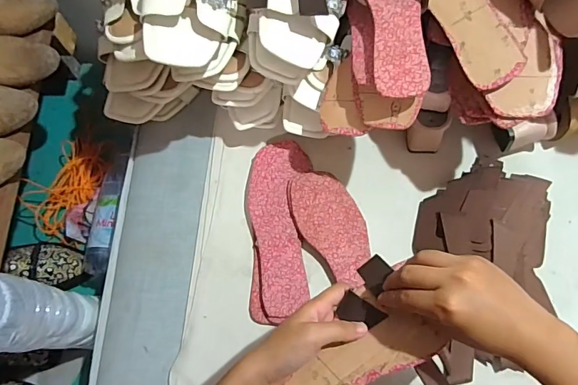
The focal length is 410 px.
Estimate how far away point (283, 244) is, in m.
0.549
